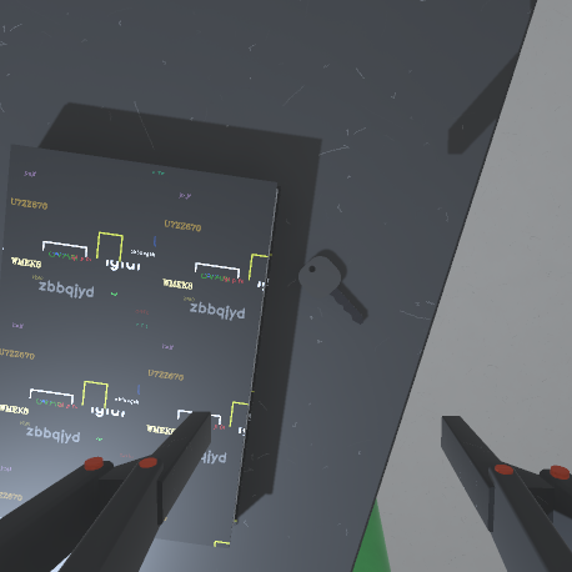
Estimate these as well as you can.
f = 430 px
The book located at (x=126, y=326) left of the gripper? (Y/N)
Y
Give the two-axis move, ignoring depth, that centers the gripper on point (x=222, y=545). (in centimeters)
left 6 cm, then down 10 cm
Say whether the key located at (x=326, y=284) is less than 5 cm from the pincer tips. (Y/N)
N
